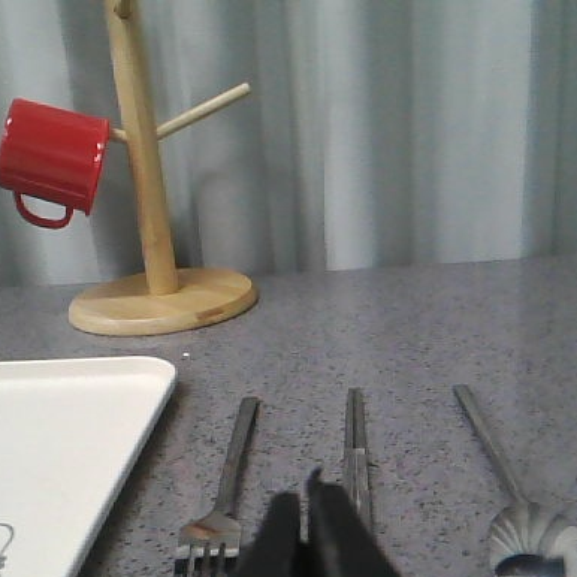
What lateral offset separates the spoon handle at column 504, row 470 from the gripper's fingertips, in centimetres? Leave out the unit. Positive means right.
+8.8
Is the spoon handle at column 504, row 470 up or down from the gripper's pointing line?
down
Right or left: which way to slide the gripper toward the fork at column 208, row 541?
left
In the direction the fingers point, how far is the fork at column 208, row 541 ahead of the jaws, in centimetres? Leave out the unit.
12.8
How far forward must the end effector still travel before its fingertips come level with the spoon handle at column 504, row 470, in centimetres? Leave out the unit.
18.8
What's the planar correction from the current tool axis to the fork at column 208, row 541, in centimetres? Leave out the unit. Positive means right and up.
(-3.6, -9.2)
